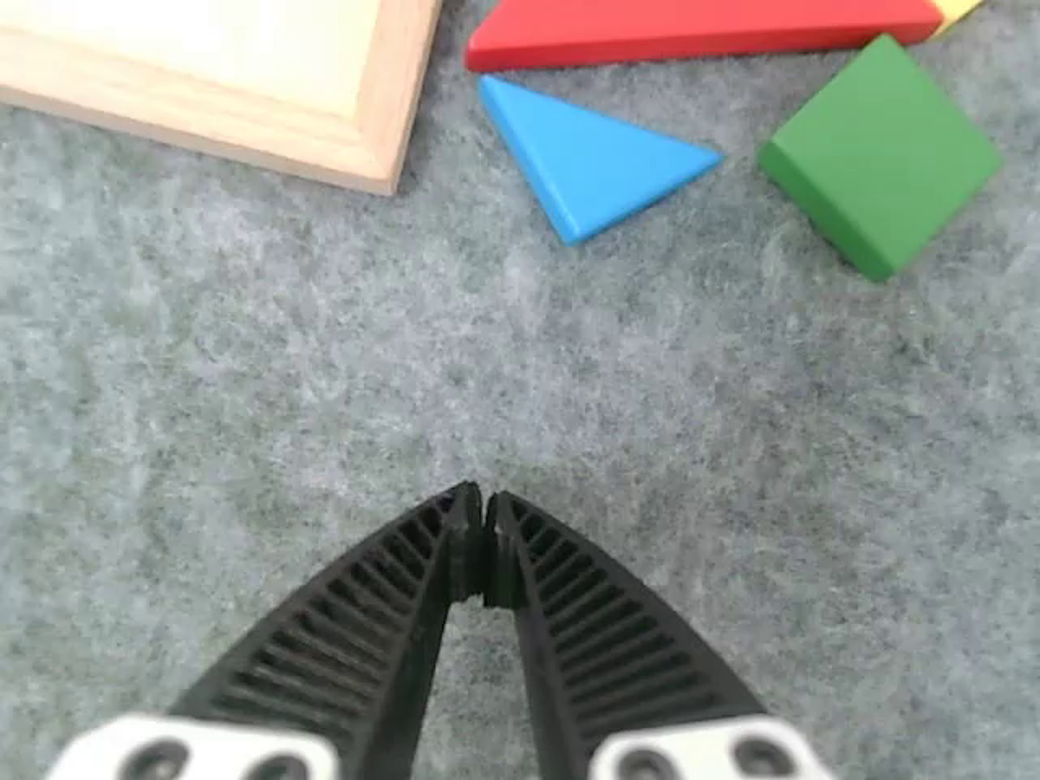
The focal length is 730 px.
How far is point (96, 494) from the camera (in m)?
0.13
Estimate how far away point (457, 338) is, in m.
0.14
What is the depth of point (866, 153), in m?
0.14
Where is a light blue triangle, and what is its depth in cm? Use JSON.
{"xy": [593, 156], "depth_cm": 13.7}
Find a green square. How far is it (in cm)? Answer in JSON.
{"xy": [878, 156], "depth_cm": 14.1}
